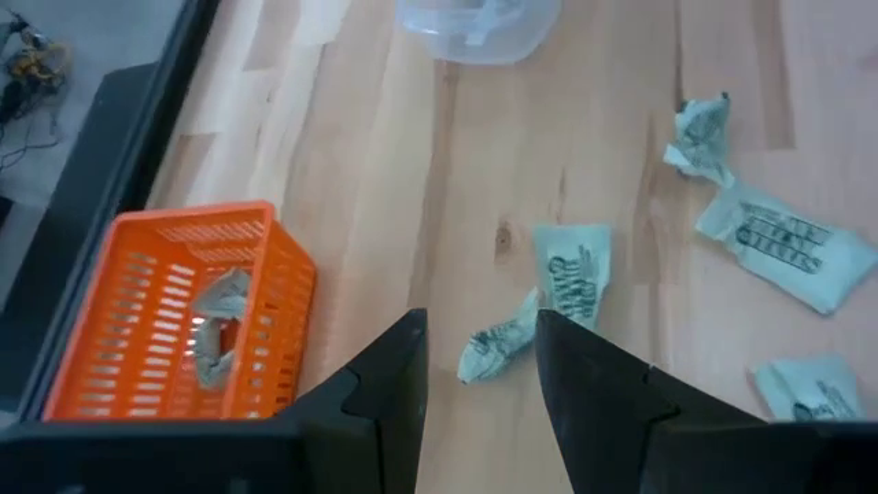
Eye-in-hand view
side shift to align with the orange basket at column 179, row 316: Left by 17.1cm.
